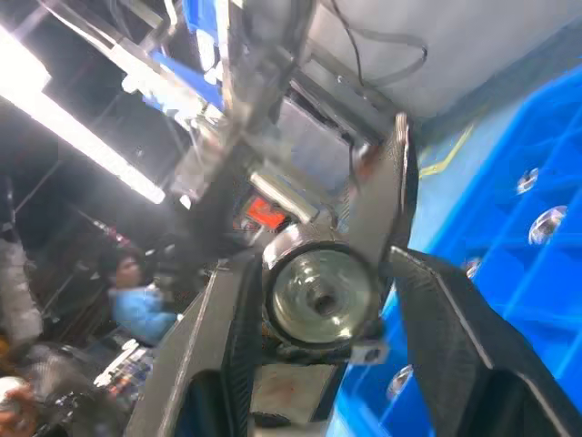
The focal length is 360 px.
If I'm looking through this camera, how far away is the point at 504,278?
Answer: I'd say 26.3cm.
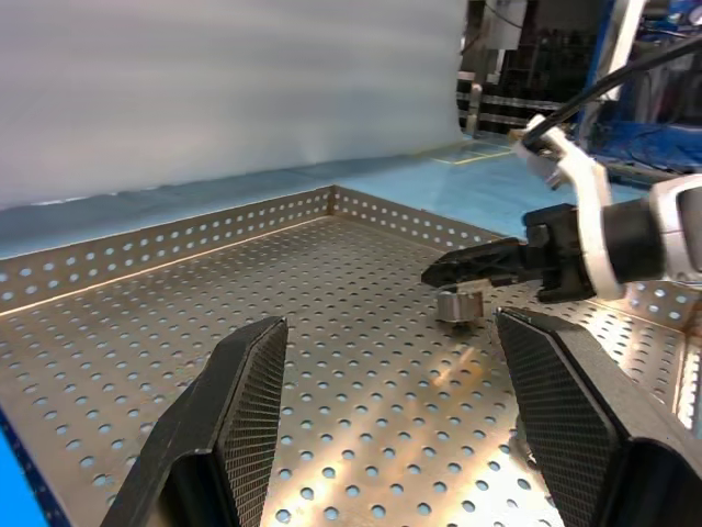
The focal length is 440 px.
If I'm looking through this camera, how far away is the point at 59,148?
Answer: I'd say 48.4cm.
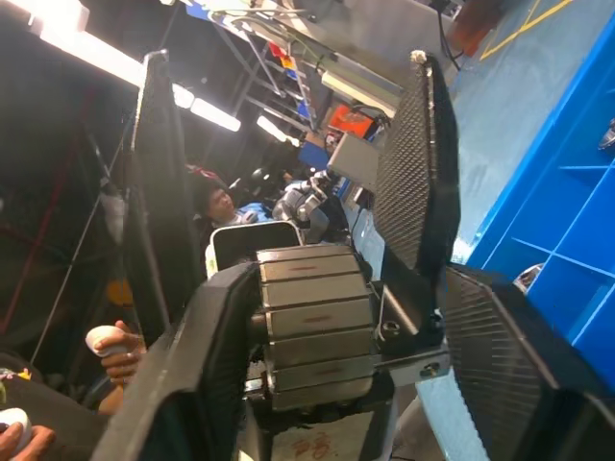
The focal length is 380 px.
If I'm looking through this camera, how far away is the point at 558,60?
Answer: I'd say 41.3cm.
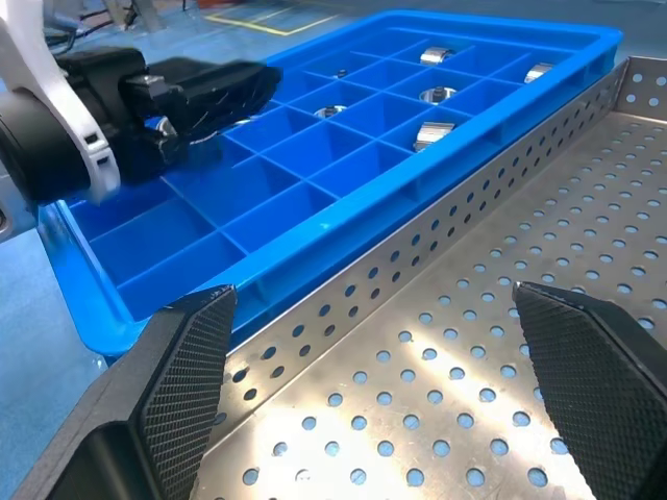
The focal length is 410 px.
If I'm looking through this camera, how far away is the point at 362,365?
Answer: I'd say 20.1cm.
